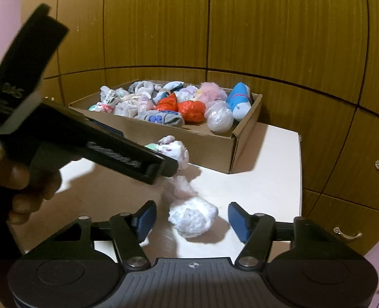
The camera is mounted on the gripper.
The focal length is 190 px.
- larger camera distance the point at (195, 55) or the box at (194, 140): point at (195, 55)
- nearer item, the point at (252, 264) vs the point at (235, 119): point at (252, 264)
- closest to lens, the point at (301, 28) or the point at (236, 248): point at (236, 248)
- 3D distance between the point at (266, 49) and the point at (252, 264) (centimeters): 35.6
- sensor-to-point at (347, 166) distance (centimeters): 31.8
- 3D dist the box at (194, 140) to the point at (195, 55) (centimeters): 25.1
